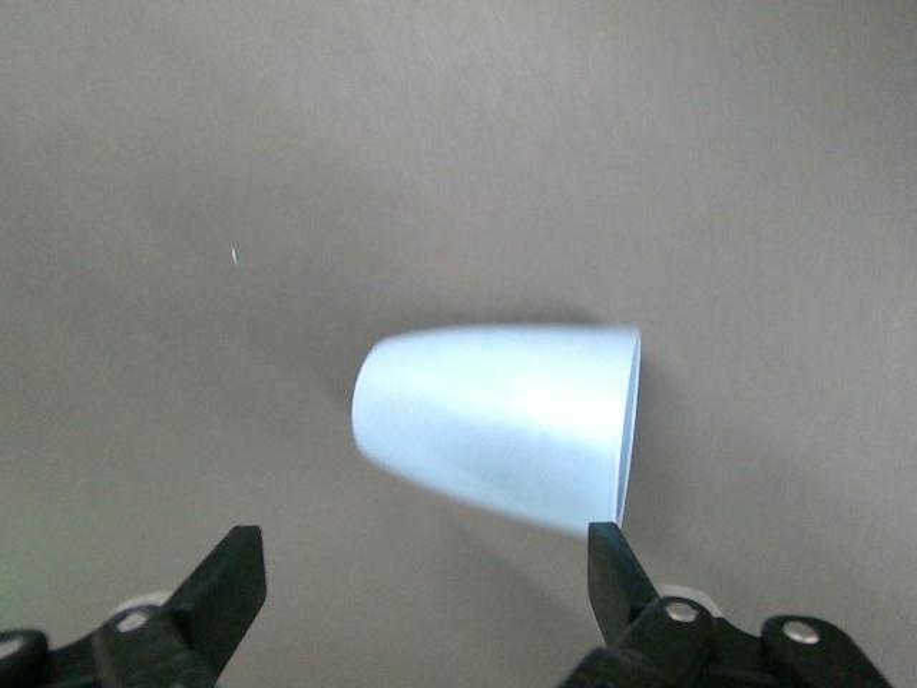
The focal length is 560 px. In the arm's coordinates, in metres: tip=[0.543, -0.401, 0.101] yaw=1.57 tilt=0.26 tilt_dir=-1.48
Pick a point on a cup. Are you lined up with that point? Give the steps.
Cup: at (503, 424)
Spot straight below the gripper: (472, 494)
Offset right in the picture ~ 0.014 m
Offset up in the picture ~ 0.030 m
Picture right, in the arm's axes = (cos(yaw), sin(yaw)) = (cos(1.57), sin(1.57)) = (0.001, 1.000)
Picture up, in the arm's axes = (-sin(yaw), cos(yaw)) = (-1.000, 0.001)
Move = offset right * picture right + offset up * picture up = 0.014 * (0.001, 1.000) + 0.030 * (-1.000, 0.001) = (-0.030, 0.014) m
New position = tip + move = (0.543, -0.401) + (-0.030, 0.014) = (0.513, -0.387) m
Distance to move = sqrt((-0.030)**2 + 0.014**2) = 0.033 m
Lined up (within 0.02 m)? 0.033 >= 0.02, so no
